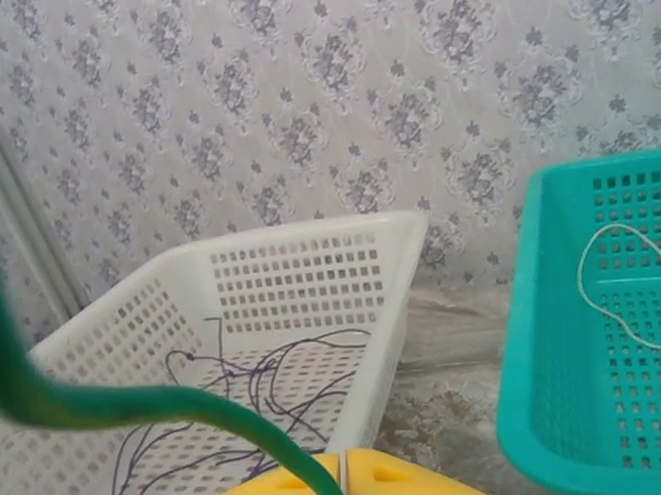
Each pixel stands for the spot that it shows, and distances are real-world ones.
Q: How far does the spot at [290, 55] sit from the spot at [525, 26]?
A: It's about 211 millimetres.
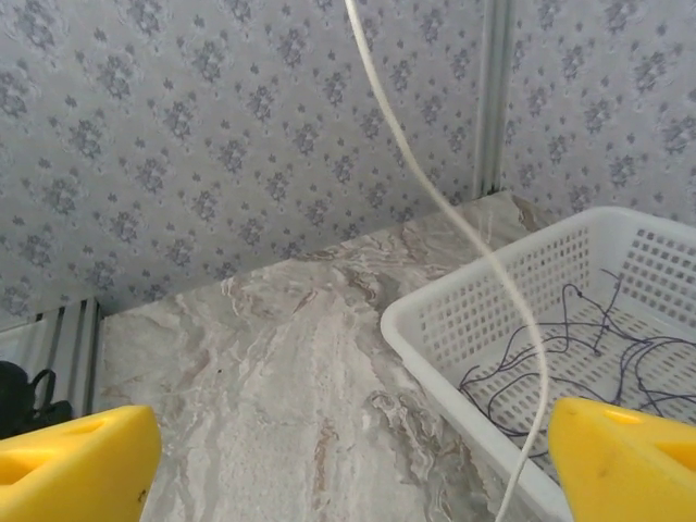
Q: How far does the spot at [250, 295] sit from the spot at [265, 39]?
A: It's about 351 millimetres.
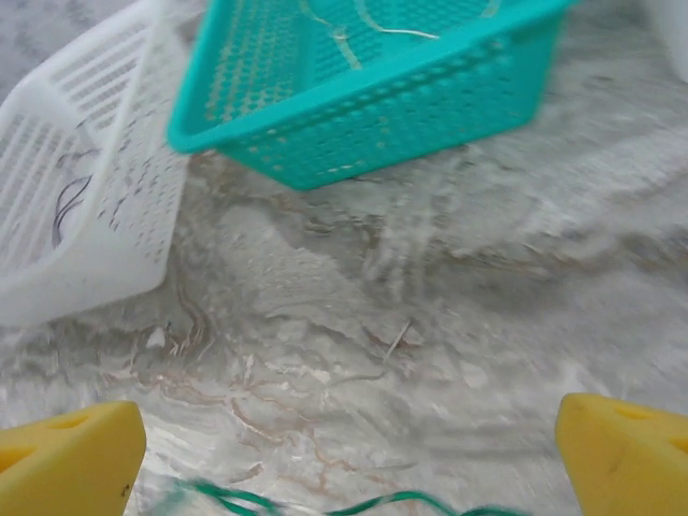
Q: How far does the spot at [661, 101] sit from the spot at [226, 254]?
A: It's about 320 millimetres.
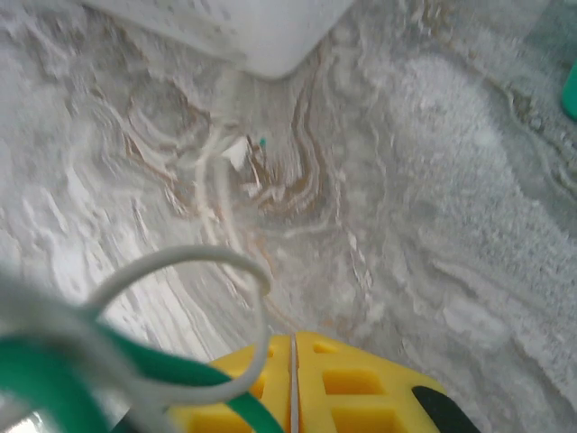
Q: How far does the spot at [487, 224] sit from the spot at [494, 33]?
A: It's about 131 millimetres.
